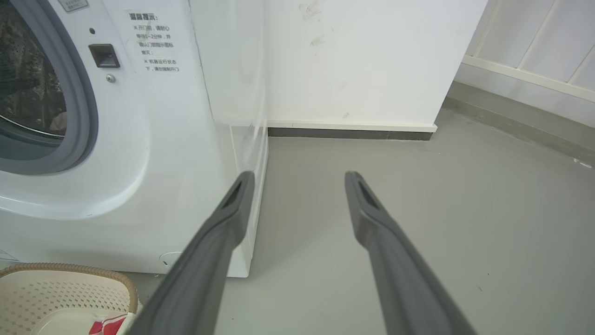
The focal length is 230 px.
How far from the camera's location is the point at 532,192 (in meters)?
0.772

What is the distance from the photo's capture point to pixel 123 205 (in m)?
0.337

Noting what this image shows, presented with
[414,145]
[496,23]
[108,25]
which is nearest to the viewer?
[108,25]

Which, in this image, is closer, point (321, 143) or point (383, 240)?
point (383, 240)

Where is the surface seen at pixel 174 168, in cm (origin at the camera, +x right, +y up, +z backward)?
(-15.5, -0.5, -29.0)

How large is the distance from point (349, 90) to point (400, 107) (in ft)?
0.721

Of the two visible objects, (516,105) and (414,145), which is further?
(516,105)

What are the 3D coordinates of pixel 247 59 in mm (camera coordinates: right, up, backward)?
(-90, 192, -422)

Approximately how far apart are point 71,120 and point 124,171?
0.089 meters

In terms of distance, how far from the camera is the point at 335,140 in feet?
3.220

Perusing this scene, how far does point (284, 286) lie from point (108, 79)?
501mm

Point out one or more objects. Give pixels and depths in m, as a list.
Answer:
- white wall [362,60]: 0.789 m
- pale skirting strip [348,126]: 0.931 m
- cream rail [525,77]: 1.113 m

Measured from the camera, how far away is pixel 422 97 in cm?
86.9

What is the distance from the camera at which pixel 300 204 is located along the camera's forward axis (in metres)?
0.710

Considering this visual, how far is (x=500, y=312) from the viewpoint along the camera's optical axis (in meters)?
0.486

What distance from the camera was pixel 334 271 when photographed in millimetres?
555

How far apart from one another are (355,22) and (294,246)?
27.64 inches

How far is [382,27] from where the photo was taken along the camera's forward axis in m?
0.727
